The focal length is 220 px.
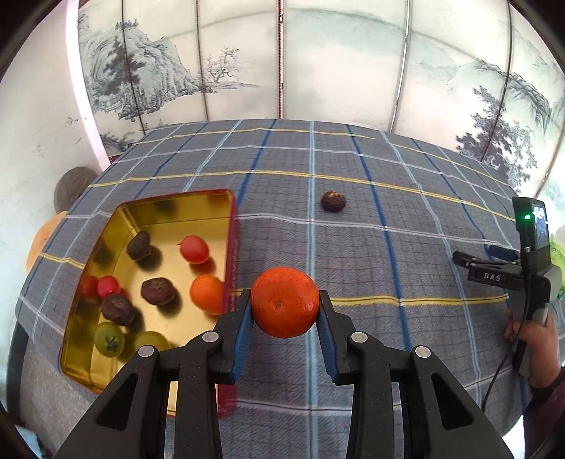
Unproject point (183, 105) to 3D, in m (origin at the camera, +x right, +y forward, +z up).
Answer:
(-0.571, 0.974, 0.762)

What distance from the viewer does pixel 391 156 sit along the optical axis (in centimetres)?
42.4

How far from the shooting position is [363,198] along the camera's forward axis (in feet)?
1.036

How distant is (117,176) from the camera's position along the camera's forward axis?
38.9 cm

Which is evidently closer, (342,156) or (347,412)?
(347,412)

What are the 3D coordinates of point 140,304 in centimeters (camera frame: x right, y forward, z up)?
(-16.0, 19.7, -7.3)

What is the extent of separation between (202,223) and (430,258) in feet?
1.009

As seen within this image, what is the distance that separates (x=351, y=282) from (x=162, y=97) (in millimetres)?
1366

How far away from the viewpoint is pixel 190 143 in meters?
0.465

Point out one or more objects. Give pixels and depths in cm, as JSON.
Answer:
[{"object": "dark brown fruit", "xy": [333, 201], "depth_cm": 28.2}, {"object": "orange mandarin", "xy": [284, 300], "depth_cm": 9.4}]

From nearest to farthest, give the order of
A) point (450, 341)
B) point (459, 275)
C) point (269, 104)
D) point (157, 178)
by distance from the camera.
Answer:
point (450, 341) → point (459, 275) → point (157, 178) → point (269, 104)

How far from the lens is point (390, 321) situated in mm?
187

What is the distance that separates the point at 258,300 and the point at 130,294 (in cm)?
20.2

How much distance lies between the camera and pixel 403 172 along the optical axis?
0.381 m

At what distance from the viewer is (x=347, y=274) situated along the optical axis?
0.227m

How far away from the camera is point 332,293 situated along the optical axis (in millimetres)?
213

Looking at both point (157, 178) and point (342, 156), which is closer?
point (157, 178)

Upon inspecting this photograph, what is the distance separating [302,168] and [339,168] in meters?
0.070
